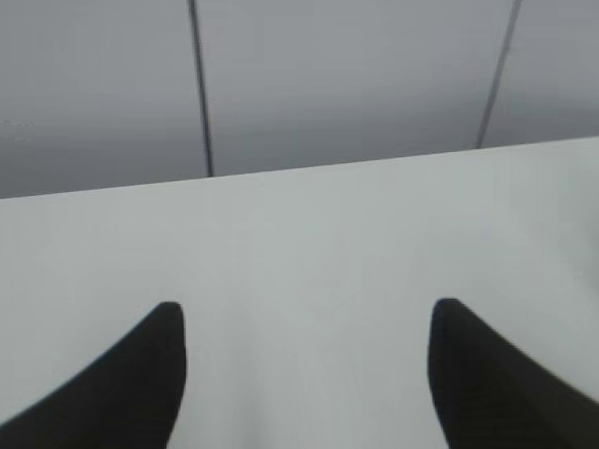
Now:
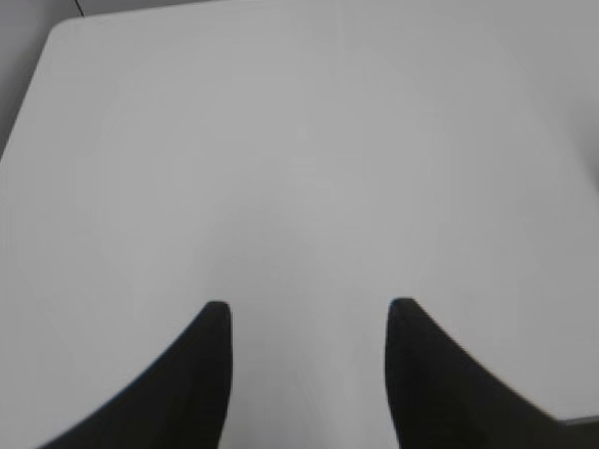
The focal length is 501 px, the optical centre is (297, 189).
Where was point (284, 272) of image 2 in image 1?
out of view
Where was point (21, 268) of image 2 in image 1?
out of view
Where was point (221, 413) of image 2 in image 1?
on the gripper
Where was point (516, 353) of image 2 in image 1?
out of view
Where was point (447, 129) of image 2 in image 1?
[349, 390]
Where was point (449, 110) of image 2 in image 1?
[347, 354]
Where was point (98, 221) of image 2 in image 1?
out of view
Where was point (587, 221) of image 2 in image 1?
out of view
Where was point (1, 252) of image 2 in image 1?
out of view
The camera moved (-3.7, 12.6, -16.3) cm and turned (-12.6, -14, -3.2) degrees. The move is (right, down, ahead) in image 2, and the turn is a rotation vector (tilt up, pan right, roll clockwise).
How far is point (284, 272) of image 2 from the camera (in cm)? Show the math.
Match in image 1: out of view, so can't triangulate
Depth: about 41.8 cm
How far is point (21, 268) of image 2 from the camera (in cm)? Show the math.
Match in image 1: out of view, so can't triangulate
Depth: about 44.7 cm
